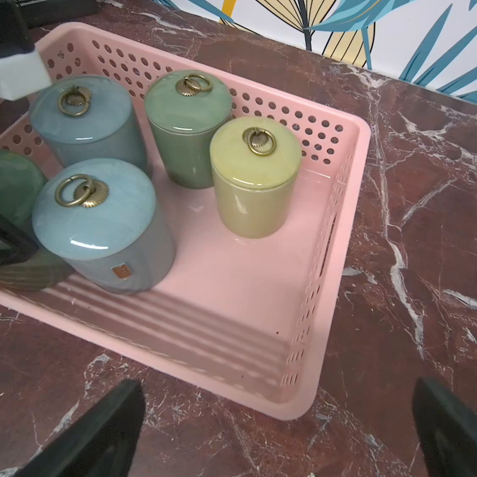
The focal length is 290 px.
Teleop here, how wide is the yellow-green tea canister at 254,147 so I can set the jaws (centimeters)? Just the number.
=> 7.1
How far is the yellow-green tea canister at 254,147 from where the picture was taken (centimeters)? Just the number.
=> 23.2
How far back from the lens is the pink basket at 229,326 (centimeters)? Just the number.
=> 26.1
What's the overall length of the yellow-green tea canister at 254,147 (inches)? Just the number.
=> 4.2
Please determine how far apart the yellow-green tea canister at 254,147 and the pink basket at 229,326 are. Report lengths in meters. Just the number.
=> 0.149
